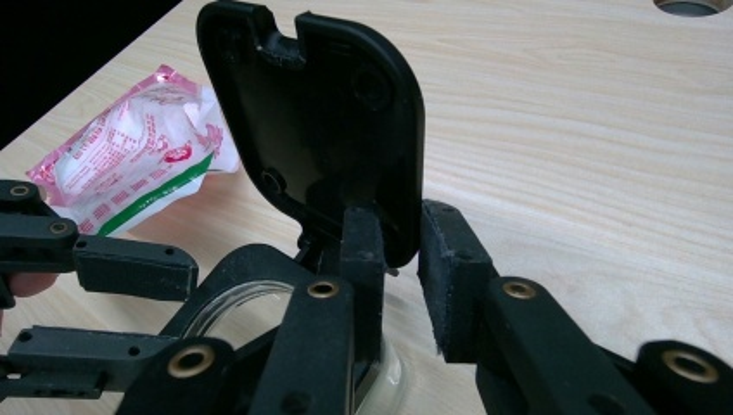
<question>Determine whether the surface at (x=682, y=52) is positioned at a distance of less than 0.4 m from the camera.</question>
<answer>Yes</answer>
<question>Estimate the camera's range to the hinged black lid at (x=318, y=121). Measure in m. Number only.</question>
<answer>0.100</answer>
<question>Which one is less deep in the scene, the surface at (x=133, y=277) or the surface at (x=614, y=125)?</question>
<answer>surface at (x=133, y=277)</answer>
<question>Is the surface at (x=507, y=121) less than 0.32 m away from where the picture was taken?</question>
<answer>Yes</answer>
